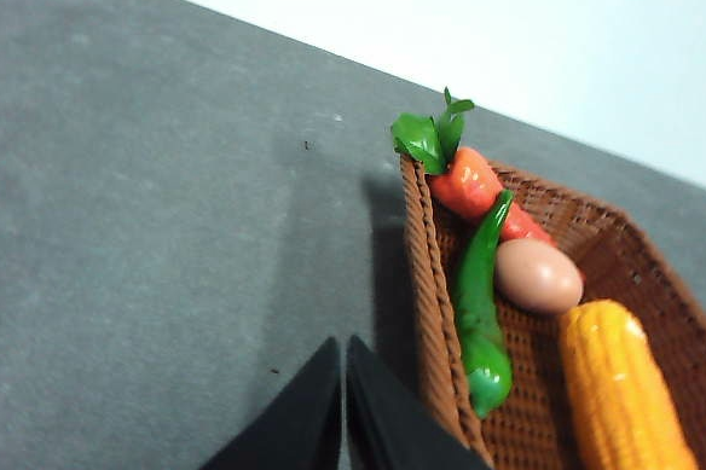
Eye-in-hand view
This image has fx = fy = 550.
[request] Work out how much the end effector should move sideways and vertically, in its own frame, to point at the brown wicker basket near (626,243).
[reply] right: 211 mm; down: 91 mm
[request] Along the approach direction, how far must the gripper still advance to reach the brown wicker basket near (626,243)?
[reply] 276 mm
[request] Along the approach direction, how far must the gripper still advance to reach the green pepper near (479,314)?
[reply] 155 mm
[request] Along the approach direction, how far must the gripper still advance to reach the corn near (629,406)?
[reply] 104 mm
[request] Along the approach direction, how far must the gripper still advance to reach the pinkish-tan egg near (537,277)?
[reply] 205 mm
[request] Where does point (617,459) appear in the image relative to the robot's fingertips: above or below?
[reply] below
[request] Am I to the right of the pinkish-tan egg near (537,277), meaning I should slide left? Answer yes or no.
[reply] no
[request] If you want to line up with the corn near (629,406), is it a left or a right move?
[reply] right
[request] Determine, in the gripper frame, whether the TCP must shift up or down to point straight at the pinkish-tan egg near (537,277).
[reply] down
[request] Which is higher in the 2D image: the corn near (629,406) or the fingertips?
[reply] the fingertips
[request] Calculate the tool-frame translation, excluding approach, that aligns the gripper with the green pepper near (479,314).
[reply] right: 72 mm; down: 81 mm
